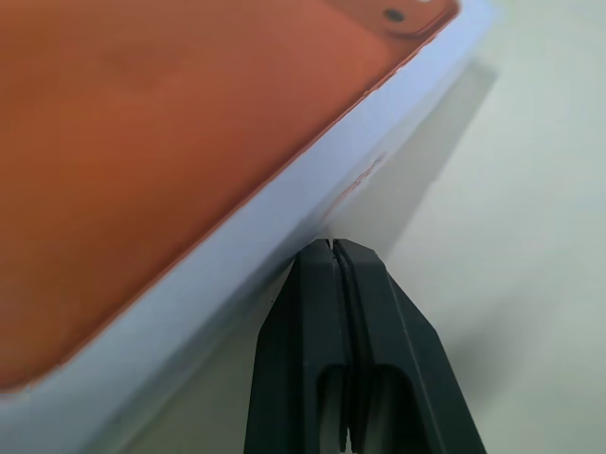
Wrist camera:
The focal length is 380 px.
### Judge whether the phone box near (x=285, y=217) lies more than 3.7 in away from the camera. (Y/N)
N

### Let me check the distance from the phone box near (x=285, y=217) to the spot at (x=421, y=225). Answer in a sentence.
The actual distance between the phone box near (x=285, y=217) and the spot at (x=421, y=225) is close to 62 mm.

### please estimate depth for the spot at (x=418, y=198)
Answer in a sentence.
The camera is separated from the spot at (x=418, y=198) by 123 mm.

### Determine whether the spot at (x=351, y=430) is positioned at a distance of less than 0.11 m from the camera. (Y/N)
Y

